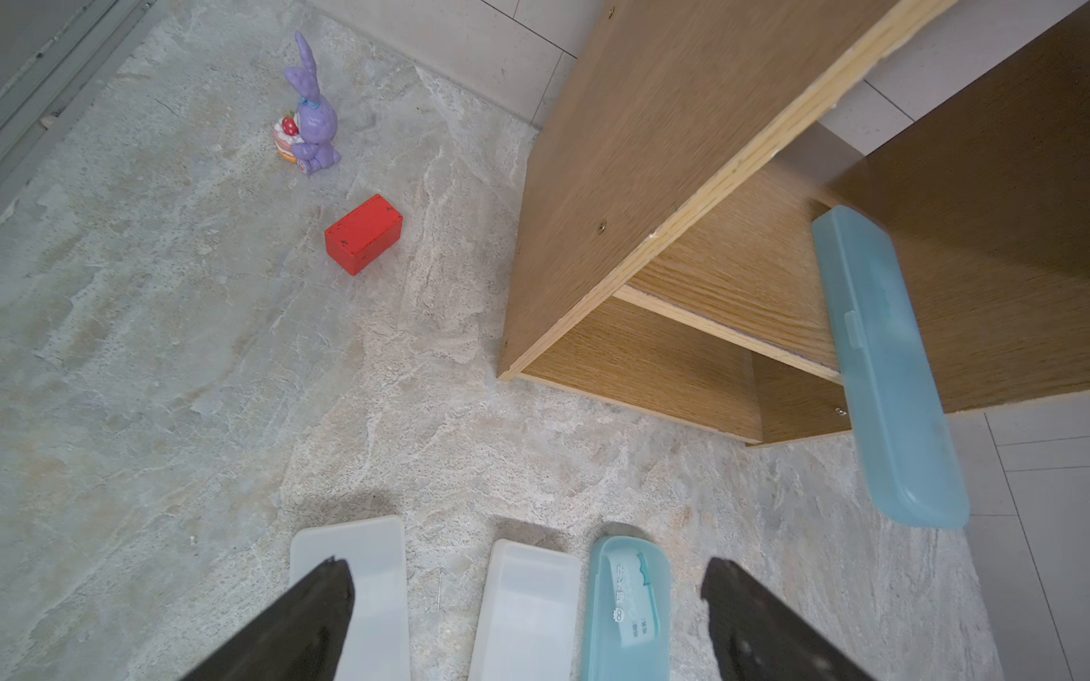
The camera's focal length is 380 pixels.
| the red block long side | 6.2 cm. |
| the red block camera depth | 30.0 cm. |
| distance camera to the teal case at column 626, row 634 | 29.9 cm. |
